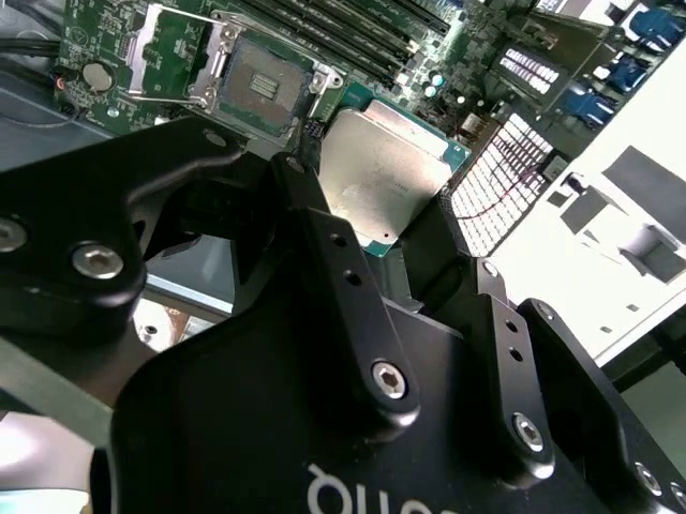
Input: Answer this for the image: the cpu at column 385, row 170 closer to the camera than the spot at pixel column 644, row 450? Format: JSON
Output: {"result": false}
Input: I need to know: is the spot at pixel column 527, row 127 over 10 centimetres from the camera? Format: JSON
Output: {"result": true}
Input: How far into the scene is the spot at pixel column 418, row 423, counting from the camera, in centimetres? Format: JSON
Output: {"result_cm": 7.2}
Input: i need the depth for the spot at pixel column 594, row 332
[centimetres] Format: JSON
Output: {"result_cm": 50.9}
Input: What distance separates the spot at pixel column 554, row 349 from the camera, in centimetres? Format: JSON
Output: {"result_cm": 11.3}
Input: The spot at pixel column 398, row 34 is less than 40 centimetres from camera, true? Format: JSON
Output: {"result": true}
